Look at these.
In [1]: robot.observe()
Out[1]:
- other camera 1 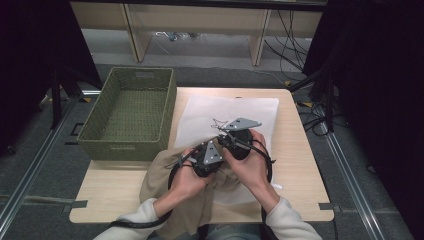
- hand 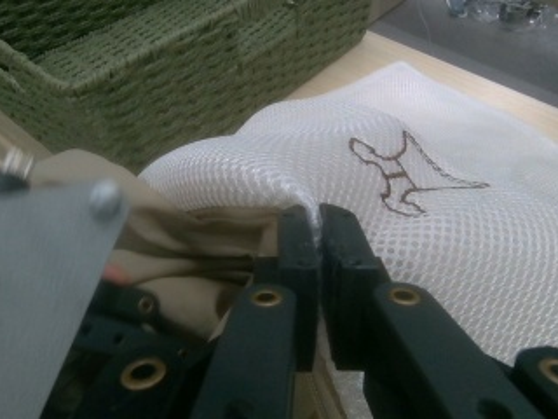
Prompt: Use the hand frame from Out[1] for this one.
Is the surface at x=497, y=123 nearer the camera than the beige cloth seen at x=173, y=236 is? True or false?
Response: false

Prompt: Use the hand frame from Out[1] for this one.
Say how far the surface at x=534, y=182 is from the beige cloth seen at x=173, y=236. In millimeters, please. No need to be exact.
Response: Looks like 332 mm.

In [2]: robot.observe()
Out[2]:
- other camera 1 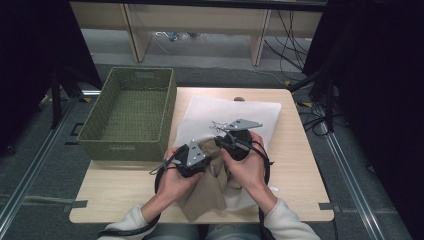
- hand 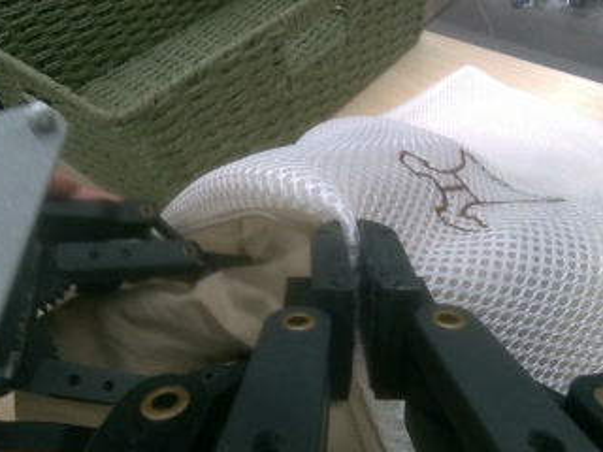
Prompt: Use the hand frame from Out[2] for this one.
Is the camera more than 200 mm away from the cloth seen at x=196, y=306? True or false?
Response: false

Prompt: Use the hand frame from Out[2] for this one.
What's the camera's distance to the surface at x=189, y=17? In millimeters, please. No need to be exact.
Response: I'd say 504 mm.

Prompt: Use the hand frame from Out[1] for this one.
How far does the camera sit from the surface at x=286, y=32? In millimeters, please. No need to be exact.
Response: I'd estimate 355 mm.

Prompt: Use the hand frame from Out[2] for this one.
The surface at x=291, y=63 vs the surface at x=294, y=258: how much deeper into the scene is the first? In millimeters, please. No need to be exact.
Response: by 200 mm

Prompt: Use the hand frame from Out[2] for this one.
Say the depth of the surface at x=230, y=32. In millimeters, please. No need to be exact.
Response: I'd estimate 498 mm.

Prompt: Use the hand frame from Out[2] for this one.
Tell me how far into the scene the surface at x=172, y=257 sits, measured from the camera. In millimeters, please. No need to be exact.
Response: About 151 mm from the camera.

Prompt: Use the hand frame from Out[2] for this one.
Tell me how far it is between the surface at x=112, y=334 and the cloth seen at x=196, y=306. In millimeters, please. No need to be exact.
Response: 45 mm or so.

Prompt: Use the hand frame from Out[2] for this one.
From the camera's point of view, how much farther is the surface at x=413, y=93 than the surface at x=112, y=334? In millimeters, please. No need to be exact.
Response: About 264 mm.

